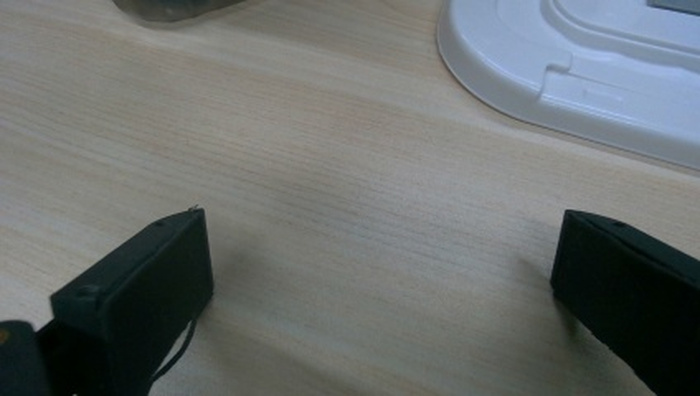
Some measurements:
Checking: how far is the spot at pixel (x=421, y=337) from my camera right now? 9.1 cm
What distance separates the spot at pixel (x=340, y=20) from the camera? 14.7 cm
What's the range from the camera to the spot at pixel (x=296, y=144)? 11.8 cm
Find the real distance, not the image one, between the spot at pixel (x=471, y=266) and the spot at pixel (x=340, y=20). 11.0 cm
